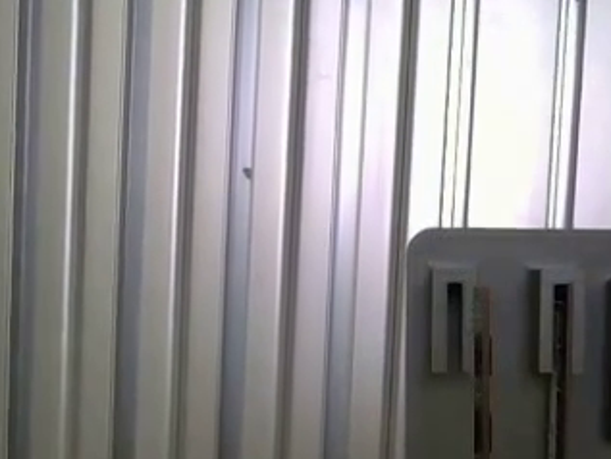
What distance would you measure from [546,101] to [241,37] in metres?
0.113

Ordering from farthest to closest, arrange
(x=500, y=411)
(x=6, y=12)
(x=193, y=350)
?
1. (x=6, y=12)
2. (x=193, y=350)
3. (x=500, y=411)

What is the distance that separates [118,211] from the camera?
295 mm

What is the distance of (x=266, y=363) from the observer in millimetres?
281

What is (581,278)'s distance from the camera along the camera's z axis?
0.240 metres

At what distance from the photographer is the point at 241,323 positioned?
0.933 ft

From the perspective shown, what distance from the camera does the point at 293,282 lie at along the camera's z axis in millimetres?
282

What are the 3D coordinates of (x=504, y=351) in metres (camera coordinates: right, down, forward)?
(0.070, 0.043, 0.262)

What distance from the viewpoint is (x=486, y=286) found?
0.262 m

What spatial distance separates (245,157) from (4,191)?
0.090 metres

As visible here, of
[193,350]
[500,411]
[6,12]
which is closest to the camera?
[500,411]

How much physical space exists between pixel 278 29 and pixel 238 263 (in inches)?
3.37

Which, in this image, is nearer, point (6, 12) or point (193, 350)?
point (193, 350)

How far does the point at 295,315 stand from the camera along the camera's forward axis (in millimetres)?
281

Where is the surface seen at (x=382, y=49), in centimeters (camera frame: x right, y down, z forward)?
(2.9, -6.5, 28.4)

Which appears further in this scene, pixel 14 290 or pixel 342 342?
pixel 14 290

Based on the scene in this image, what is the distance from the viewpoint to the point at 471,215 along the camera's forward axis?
27.3 cm

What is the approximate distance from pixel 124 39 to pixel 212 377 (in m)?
0.127

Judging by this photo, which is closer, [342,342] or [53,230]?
[342,342]

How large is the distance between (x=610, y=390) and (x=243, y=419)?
0.134 metres

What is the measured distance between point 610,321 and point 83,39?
0.215 m

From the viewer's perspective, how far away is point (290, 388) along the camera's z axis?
280 mm

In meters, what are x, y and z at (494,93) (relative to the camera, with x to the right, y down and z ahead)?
(0.068, -0.049, 0.276)
